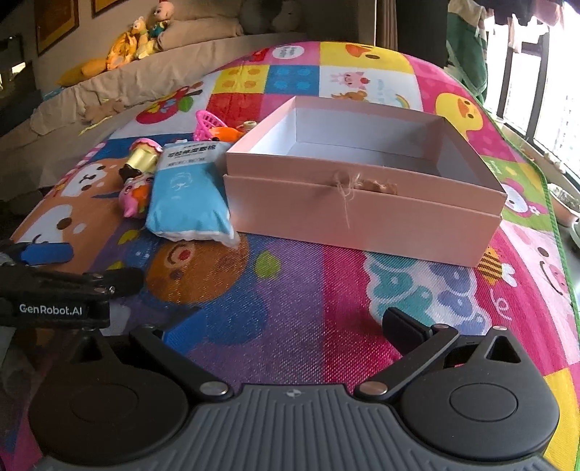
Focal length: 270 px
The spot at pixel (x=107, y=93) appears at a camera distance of 45.8 inches.
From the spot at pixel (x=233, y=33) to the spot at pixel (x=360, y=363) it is 54.7 inches.
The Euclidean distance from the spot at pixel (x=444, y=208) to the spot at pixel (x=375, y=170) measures 2.1 inches.
